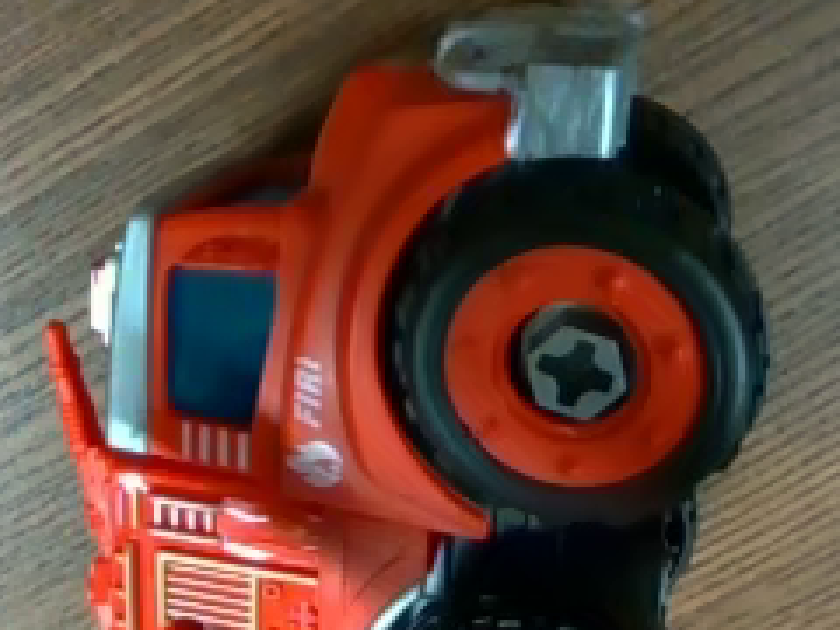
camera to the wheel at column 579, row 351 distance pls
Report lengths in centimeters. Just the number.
9.8

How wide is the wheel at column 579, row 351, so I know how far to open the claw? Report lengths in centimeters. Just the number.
3.2

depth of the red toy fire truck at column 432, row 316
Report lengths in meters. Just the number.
0.102

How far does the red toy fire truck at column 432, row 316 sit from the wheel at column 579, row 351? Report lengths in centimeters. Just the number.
1.3

